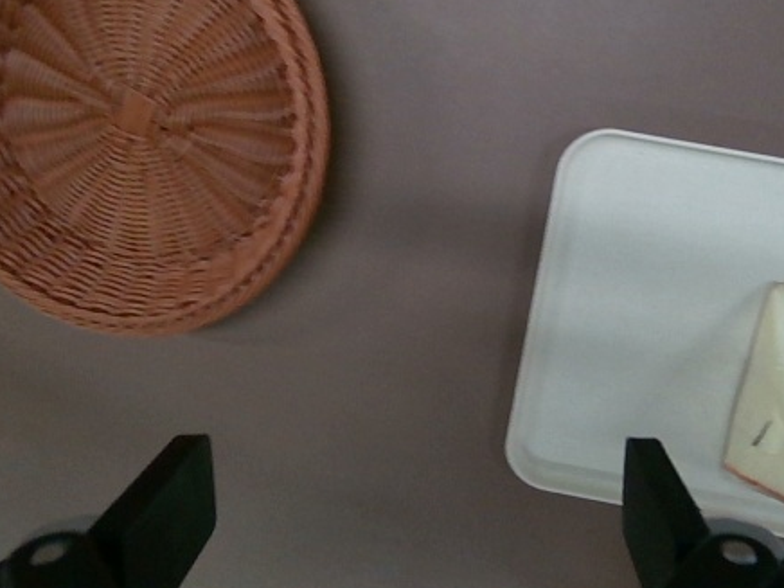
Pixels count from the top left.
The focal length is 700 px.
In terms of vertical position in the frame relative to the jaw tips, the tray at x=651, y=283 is further up.
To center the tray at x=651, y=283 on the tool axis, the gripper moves 13.5 centimeters to the right and 4.3 centimeters down.
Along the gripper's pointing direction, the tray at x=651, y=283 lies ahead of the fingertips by 31.4 centimeters.
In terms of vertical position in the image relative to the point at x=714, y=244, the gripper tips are further down.
